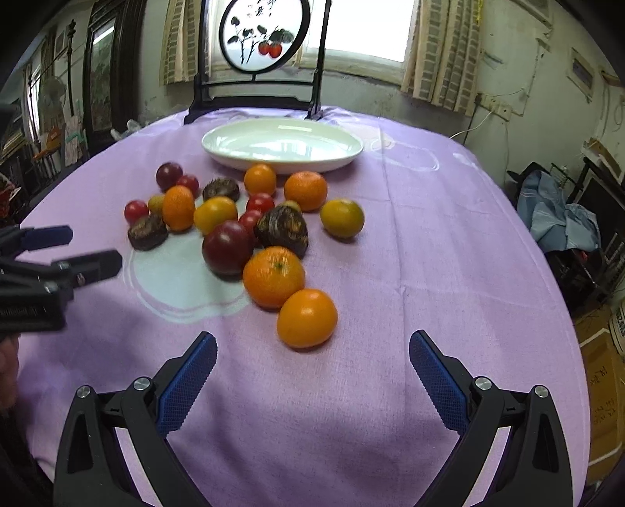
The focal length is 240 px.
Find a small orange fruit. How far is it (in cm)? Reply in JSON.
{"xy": [179, 203], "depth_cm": 19.4}
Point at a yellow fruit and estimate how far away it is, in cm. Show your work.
Pixel: (341, 215)
Edges: (320, 218), (364, 218)
Size in pixels = 364 - 320 = 44 px
Physical size ~ 4.0 cm
Depth = focal length * physical size / size in pixels = 240 * 4.0 / 44 = 21.8 cm
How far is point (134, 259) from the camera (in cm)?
18.2
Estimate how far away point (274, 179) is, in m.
0.25
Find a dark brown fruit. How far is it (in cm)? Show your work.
Pixel: (281, 226)
Edges: (257, 221), (307, 235)
Size in pixels = sqrt((307 - 257)**2 + (235 - 221)**2) = 52 px
Physical size ~ 4.3 cm
Depth = focal length * physical size / size in pixels = 240 * 4.3 / 52 = 19.8 cm
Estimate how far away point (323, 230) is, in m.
0.23
